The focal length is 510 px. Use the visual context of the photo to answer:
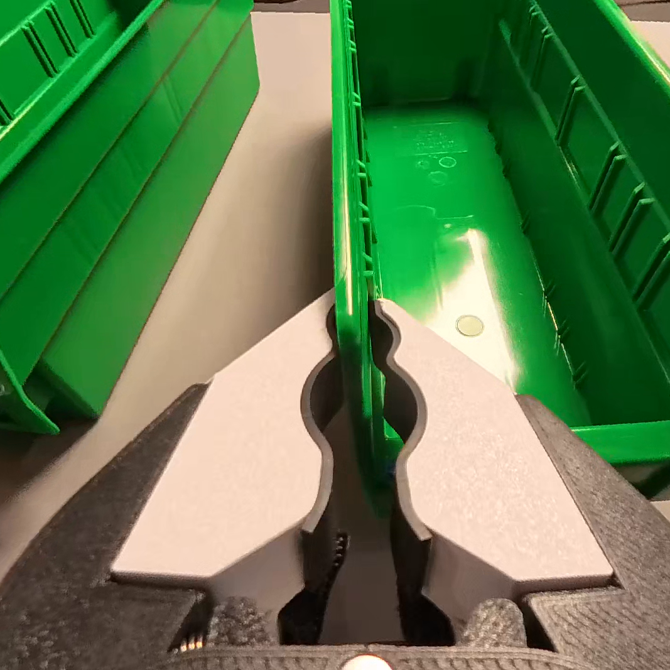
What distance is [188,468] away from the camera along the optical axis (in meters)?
0.080

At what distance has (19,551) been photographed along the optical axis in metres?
0.187

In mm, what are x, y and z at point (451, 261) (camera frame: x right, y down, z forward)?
(59, -36, 247)

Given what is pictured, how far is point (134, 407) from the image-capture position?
219 millimetres

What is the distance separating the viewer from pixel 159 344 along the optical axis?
9.37 inches

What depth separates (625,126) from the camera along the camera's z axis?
0.171 meters

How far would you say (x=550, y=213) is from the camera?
22.6cm

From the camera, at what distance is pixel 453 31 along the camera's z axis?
300mm

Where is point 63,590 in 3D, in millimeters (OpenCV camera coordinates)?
(-33, 32, 64)

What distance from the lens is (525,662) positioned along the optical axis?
51mm

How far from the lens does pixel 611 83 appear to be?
0.179m
